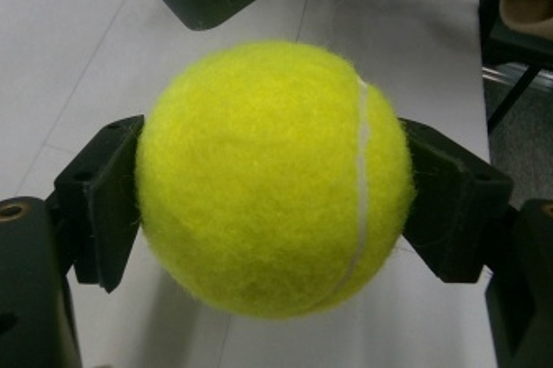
Check whether the tennis ball measures more than 4cm from side to side. Write 1 for yes and 0 for no.
=> 1
